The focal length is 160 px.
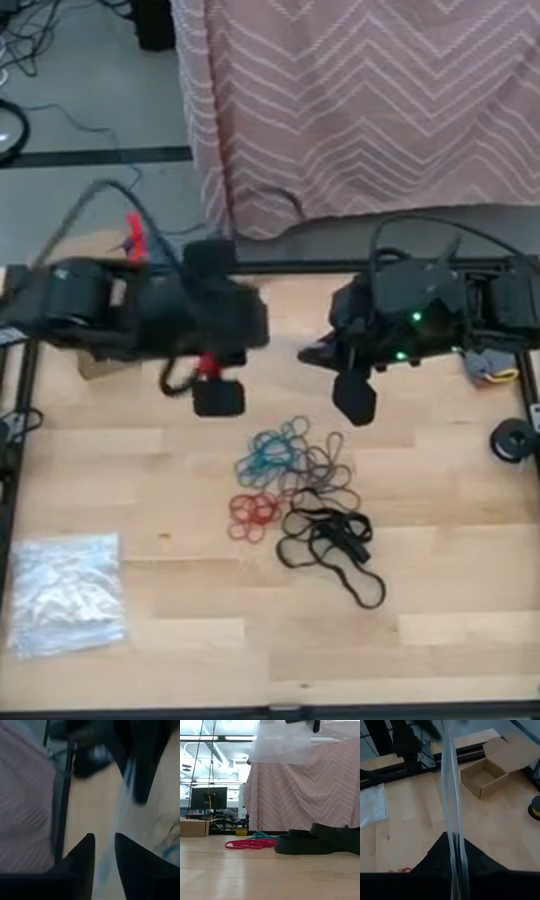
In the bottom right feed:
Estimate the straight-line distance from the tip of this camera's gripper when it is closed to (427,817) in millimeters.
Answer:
390

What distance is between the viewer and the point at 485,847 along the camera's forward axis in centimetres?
42.9

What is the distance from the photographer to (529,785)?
0.54m

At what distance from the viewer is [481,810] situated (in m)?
0.50

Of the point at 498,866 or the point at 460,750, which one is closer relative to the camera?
the point at 498,866

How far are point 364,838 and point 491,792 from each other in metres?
0.41

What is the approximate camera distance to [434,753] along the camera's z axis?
66.1 centimetres

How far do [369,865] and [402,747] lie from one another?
368 mm

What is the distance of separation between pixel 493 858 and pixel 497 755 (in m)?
0.33

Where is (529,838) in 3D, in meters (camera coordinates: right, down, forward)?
(0.202, 0.073, 0.439)

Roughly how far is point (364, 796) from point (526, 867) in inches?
21.52

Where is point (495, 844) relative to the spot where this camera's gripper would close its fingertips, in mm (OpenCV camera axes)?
(116, 71, 322)

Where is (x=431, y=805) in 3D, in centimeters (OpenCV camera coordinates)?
(-6.0, -1.4, 52.0)

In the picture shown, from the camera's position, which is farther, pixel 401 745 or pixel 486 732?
pixel 486 732

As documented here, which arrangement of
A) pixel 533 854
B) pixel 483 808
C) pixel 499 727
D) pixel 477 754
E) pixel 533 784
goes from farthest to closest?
pixel 499 727 > pixel 477 754 > pixel 533 784 > pixel 483 808 > pixel 533 854

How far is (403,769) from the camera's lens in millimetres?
618

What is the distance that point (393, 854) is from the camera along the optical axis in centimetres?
42.8

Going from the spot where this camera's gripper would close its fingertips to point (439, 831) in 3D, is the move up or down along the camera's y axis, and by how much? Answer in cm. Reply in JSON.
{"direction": "down", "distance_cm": 4.2}

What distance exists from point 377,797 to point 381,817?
0.302ft

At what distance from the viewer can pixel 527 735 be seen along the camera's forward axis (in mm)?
1891

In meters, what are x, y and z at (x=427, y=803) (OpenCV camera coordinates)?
(-0.075, -0.020, 0.526)

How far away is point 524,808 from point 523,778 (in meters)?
0.12

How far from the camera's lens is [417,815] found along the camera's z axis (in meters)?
0.50

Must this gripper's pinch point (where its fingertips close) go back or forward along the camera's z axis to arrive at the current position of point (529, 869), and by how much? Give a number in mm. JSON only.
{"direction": "forward", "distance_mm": 283}

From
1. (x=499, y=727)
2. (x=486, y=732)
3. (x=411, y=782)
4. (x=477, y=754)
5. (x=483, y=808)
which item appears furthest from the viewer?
(x=499, y=727)

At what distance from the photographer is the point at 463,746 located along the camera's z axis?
678 mm

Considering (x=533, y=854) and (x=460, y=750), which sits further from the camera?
(x=460, y=750)
